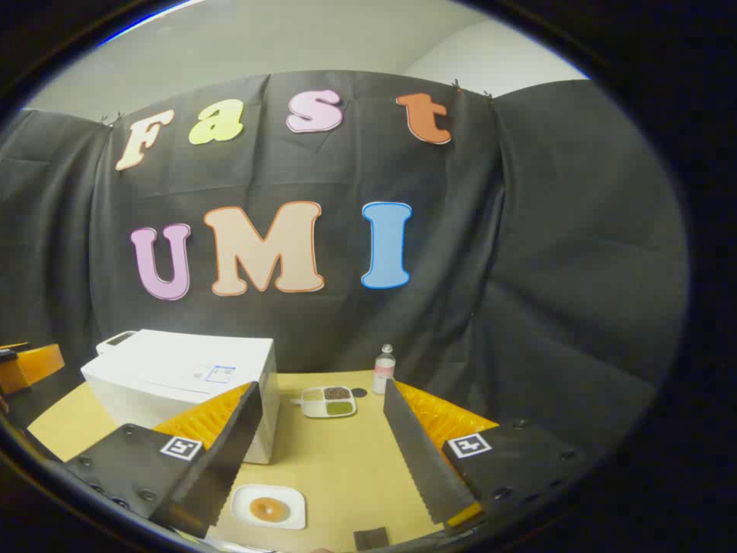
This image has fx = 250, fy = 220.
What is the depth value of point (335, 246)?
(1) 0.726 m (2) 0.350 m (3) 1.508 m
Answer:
1
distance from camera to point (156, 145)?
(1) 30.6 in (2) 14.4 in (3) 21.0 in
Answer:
3
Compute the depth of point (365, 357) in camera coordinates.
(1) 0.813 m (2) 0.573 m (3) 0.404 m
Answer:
1
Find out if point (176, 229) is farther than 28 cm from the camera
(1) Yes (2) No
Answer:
1
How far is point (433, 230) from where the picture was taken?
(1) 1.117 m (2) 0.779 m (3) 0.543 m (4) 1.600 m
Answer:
2
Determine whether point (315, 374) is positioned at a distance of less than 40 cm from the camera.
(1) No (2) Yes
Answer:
1
